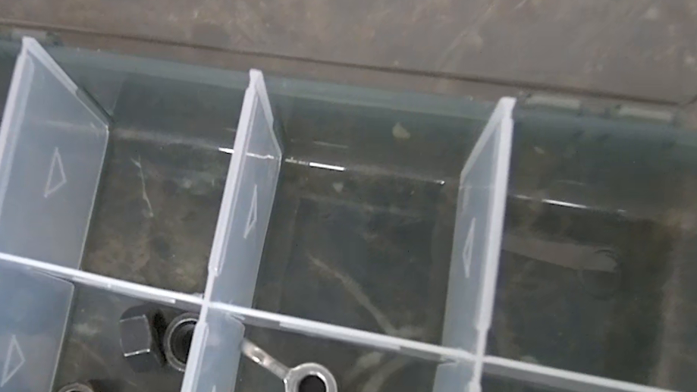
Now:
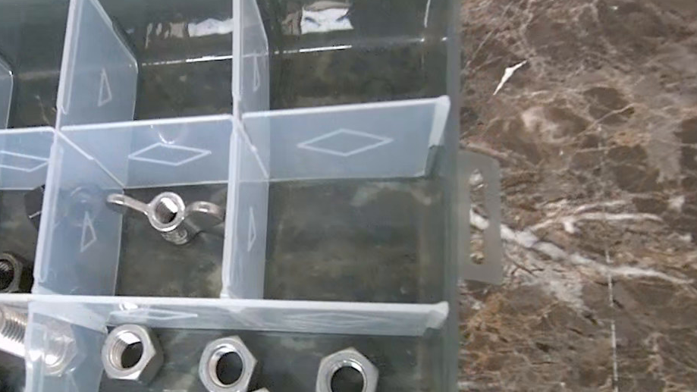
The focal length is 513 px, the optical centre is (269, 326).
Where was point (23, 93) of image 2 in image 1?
[119, 156]
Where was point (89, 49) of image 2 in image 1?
[250, 169]
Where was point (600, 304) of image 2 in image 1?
out of view
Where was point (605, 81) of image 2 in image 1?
out of view
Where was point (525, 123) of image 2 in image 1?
out of view
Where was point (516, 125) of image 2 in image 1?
out of view
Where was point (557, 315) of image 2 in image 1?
out of view
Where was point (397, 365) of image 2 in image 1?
out of view
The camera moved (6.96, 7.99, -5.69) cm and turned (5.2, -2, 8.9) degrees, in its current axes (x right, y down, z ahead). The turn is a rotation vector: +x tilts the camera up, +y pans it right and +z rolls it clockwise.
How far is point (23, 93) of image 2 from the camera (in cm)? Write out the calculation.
In image 1: (119, 156)
Lens distortion: small, but non-square pixels can throw off triangulation
Depth ≈ 27.4 cm
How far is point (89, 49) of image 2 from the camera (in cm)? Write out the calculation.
In image 1: (250, 169)
Lens distortion: small, but non-square pixels can throw off triangulation
Depth ≈ 21.5 cm
